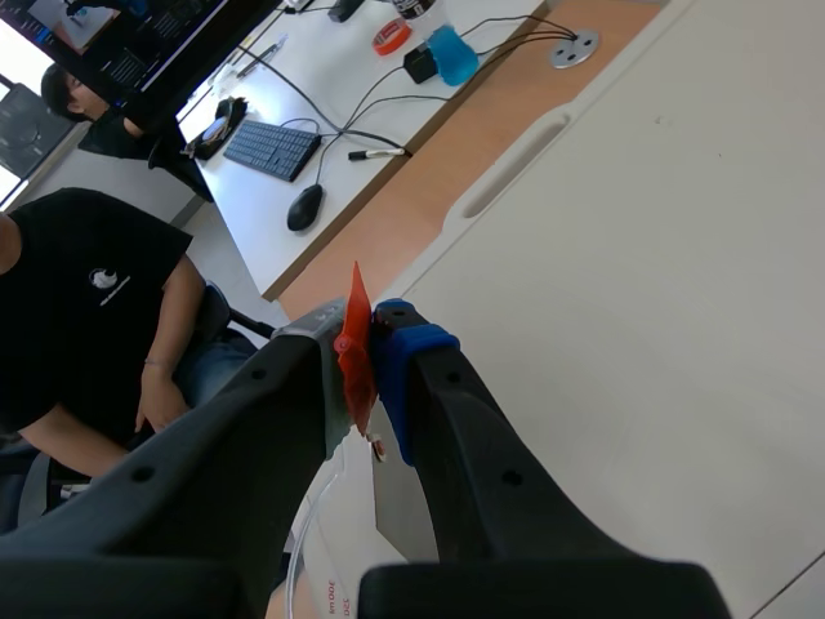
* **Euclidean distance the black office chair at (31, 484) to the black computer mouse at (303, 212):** 915 mm.
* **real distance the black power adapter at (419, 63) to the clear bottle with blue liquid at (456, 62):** 86 mm.
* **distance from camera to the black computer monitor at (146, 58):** 1055 mm.
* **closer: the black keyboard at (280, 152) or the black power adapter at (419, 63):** The black power adapter.
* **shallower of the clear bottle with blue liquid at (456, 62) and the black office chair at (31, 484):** The clear bottle with blue liquid.
